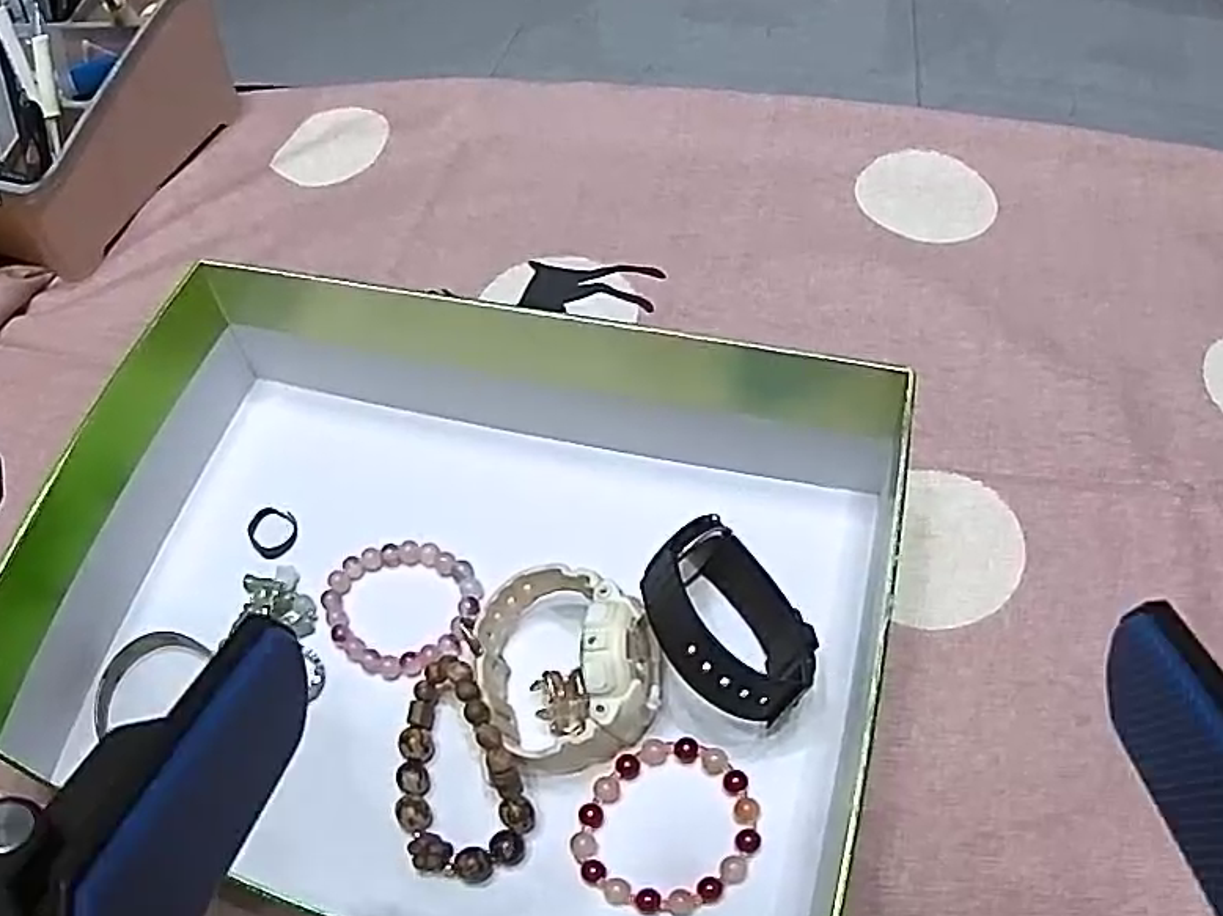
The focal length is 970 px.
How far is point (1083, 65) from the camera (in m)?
1.40
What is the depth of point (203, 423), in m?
0.36
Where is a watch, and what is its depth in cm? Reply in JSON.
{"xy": [705, 552], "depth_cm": 31.9}
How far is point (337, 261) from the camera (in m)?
0.45
